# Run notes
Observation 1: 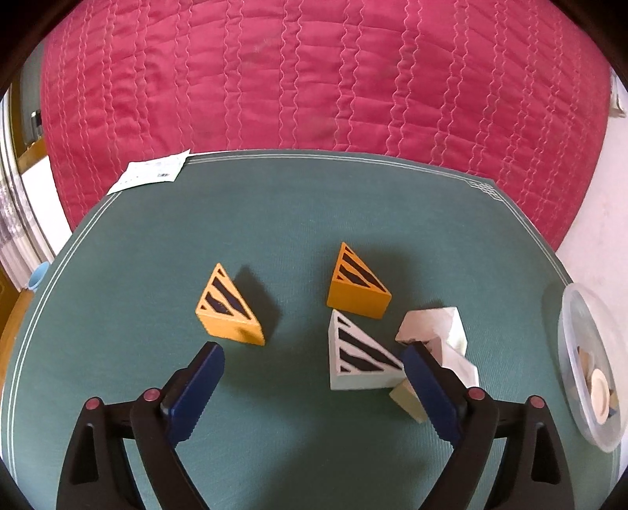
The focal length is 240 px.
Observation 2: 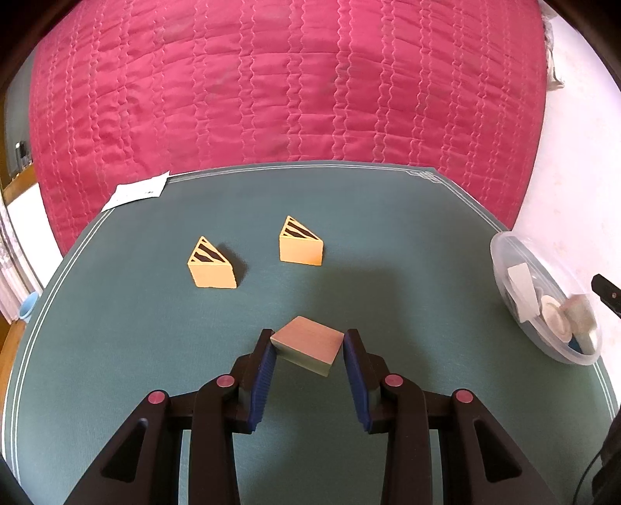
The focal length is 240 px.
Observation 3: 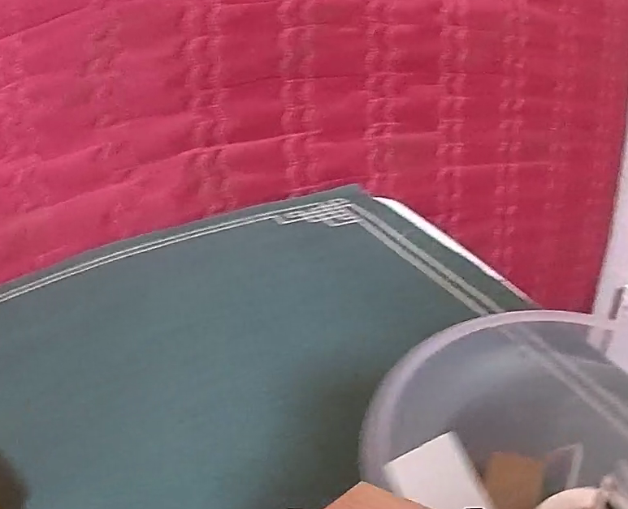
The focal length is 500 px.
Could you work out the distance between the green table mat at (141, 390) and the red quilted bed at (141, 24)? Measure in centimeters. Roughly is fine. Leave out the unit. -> 37
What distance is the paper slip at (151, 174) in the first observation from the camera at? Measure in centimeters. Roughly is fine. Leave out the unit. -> 31
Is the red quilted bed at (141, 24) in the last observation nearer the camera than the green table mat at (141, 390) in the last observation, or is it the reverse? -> green table mat
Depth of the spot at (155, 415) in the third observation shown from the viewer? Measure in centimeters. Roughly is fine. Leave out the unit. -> 27
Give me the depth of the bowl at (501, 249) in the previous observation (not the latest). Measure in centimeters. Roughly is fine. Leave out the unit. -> 23
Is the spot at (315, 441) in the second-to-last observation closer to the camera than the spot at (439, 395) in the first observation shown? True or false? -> False
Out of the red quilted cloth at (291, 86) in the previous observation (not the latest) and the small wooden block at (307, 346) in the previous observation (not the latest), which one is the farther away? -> red quilted cloth
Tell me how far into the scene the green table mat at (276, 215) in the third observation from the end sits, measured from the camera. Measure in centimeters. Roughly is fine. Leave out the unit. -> 25
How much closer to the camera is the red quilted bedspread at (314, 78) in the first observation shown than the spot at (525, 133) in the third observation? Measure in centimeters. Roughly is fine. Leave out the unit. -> 35
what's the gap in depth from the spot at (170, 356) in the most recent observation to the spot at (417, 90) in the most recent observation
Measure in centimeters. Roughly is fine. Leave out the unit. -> 27
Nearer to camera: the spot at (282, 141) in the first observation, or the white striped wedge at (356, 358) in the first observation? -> white striped wedge at (356, 358) in the first observation
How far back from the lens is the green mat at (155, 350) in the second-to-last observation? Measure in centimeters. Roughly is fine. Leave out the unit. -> 15
